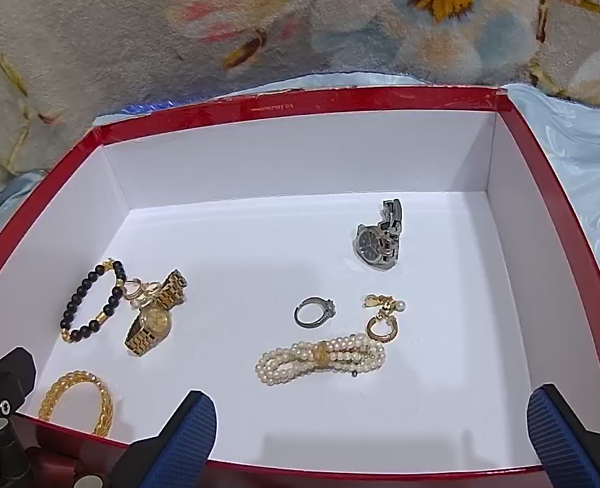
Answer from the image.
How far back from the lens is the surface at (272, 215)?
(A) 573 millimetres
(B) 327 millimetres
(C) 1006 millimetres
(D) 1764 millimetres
(B) 327 millimetres
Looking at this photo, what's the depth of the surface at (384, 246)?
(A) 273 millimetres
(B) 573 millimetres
(A) 273 millimetres
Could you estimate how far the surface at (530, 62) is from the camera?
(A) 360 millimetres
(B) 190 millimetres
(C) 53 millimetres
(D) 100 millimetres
(A) 360 millimetres
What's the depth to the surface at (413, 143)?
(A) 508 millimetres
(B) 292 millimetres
(B) 292 millimetres
